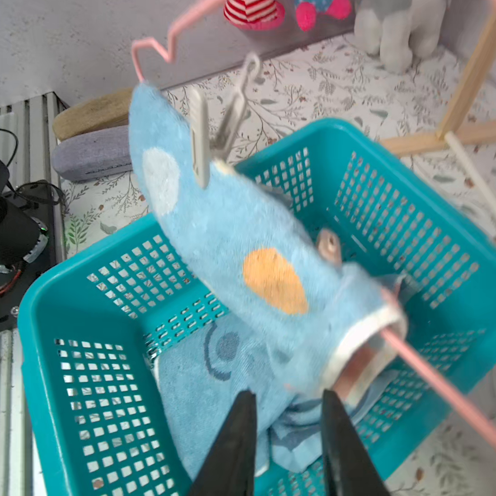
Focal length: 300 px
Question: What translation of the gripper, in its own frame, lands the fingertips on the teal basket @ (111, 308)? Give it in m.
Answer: 0.18 left; 0.11 down; 0.18 forward

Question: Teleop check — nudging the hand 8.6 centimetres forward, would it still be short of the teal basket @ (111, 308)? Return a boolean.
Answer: true

